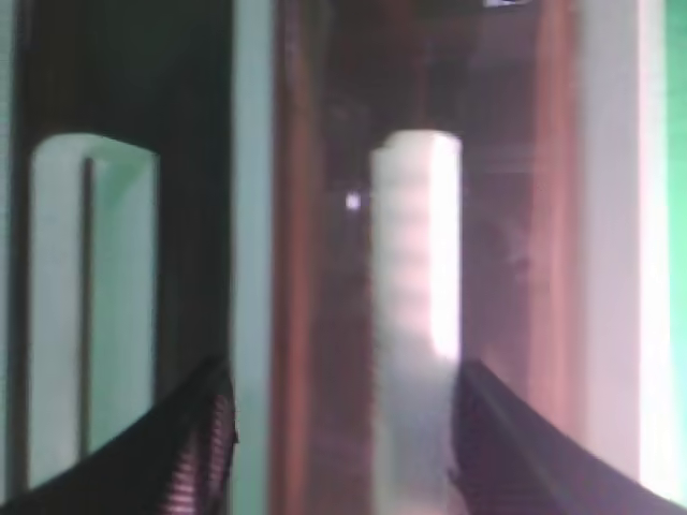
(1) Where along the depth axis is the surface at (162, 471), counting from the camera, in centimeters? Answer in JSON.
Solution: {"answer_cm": 8.4}
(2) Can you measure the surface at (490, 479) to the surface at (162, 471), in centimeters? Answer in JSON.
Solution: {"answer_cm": 6.0}
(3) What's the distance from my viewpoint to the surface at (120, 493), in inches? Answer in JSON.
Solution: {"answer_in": 2.7}
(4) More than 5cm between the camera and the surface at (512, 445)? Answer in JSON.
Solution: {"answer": true}
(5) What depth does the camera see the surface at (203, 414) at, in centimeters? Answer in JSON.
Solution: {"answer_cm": 10.3}
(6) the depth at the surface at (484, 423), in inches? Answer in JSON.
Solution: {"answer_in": 4.1}
